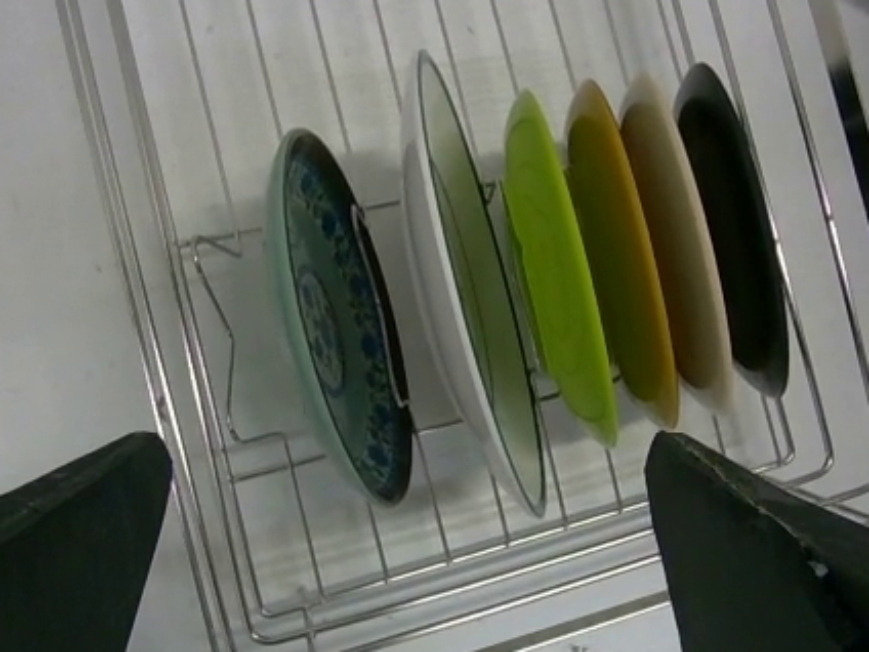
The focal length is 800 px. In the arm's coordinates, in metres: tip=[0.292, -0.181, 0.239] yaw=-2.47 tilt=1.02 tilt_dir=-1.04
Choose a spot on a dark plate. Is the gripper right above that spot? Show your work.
Dark plate: pixel (718, 144)
Spot straight below the gripper: (343, 453)
Error right in the picture ≈ 0.143 m
Error up in the picture ≈ 0.117 m
Picture right, in the arm's axes = (cos(yaw), sin(yaw)) = (cos(-2.47), sin(-2.47)) = (-0.783, -0.622)
Picture up, in the arm's axes = (-sin(yaw), cos(yaw)) = (0.622, -0.783)
Move = error right · picture right + error up · picture up = 0.143 · (-0.783, -0.622) + 0.117 · (0.622, -0.783) = (-0.039, -0.181) m
Goal = tip + move = (0.292, -0.181) + (-0.039, -0.181) = (0.253, -0.362) m
Length of the move = √((-0.039)² + (-0.181)²) = 0.185 m
Lined up (within 0.02 m)? 0.185 ≥ 0.02, so no
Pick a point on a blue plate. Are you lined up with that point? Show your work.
Blue plate: pixel (330, 288)
Spot straight below the gripper: (343, 453)
Error right in the picture ≈ 0.002 m
Error up in the picture ≈ 0.071 m
Picture right, in the arm's axes = (cos(yaw), sin(yaw)) = (cos(-2.47), sin(-2.47)) = (-0.783, -0.622)
Picture up, in the arm's axes = (-sin(yaw), cos(yaw)) = (0.622, -0.783)
Move = error right · picture right + error up · picture up = 0.002 · (-0.783, -0.622) + 0.071 · (0.622, -0.783) = (0.043, -0.057) m
Goal = tip + move = (0.292, -0.181) + (0.043, -0.057) = (0.335, -0.238) m
Length of the move = √(0.043² + (-0.057)²) = 0.071 m
Lined up (within 0.02 m)? 0.071 ≥ 0.02, so no
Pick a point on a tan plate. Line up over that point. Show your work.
Tan plate: pixel (667, 187)
Spot straight below the gripper: (343, 453)
Error right in the picture ≈ 0.112 m
Error up in the picture ≈ 0.092 m
Picture right, in the arm's axes = (cos(yaw), sin(yaw)) = (cos(-2.47), sin(-2.47)) = (-0.783, -0.622)
Picture up, in the arm's axes = (-sin(yaw), cos(yaw)) = (0.622, -0.783)
Move = error right · picture right + error up · picture up = 0.112 · (-0.783, -0.622) + 0.092 · (0.622, -0.783) = (-0.030, -0.142) m
Goal = tip + move = (0.292, -0.181) + (-0.030, -0.142) = (0.262, -0.323) m
Length of the move = √((-0.030)² + (-0.142)²) = 0.145 m
Lined up before the move (within 0.02 m)? 0.145 ≥ 0.02, so no
